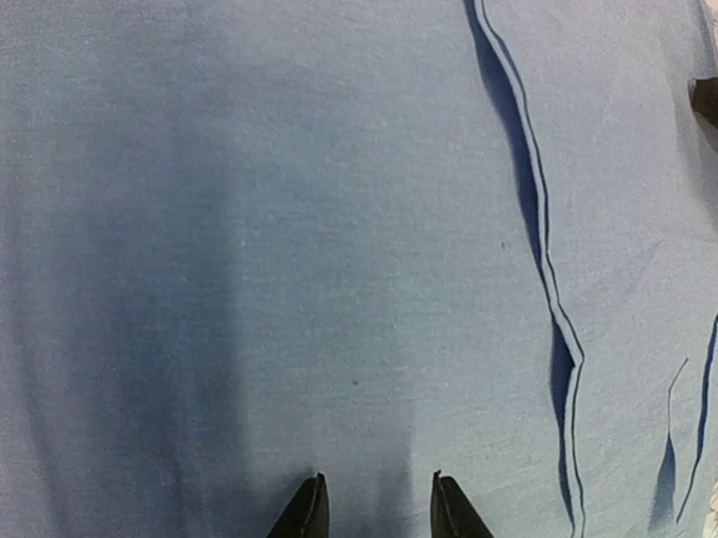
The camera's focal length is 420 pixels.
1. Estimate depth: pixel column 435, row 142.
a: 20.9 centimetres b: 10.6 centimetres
b: 10.6 centimetres
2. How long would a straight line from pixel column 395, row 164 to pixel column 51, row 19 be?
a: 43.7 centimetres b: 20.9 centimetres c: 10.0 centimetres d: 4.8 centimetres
c: 10.0 centimetres
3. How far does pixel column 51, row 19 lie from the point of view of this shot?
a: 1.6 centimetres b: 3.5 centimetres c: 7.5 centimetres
c: 7.5 centimetres
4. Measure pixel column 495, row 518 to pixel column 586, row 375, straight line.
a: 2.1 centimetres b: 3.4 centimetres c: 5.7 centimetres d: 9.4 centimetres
c: 5.7 centimetres
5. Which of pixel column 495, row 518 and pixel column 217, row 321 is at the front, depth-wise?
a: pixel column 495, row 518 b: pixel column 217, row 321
b: pixel column 217, row 321
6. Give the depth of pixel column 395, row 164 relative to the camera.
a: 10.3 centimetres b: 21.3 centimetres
a: 10.3 centimetres
